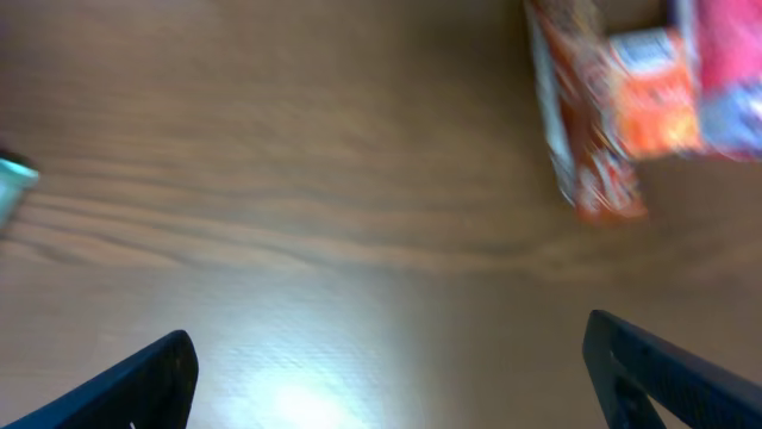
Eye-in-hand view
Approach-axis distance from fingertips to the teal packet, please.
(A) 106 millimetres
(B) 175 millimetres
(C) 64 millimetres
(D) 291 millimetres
(B)
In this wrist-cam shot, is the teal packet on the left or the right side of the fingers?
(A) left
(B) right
(A)
